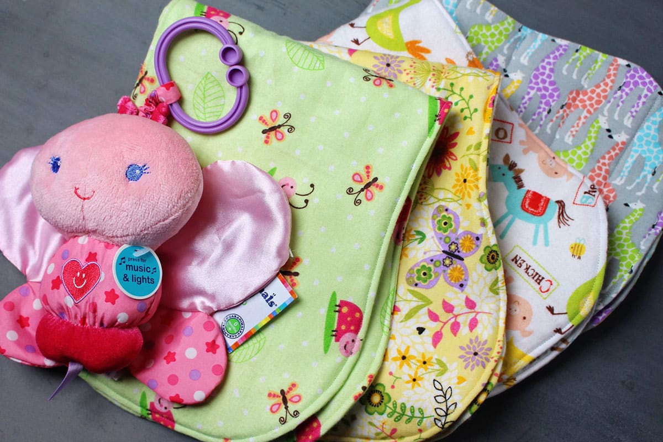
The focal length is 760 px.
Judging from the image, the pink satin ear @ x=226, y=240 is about 8.1 cm long.
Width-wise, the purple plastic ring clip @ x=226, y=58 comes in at 4.4 cm.
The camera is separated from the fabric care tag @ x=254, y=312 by 39.2 cm.
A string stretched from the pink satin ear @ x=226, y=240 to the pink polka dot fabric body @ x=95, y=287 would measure 7.5 cm.
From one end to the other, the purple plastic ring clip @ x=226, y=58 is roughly 6.2 cm.
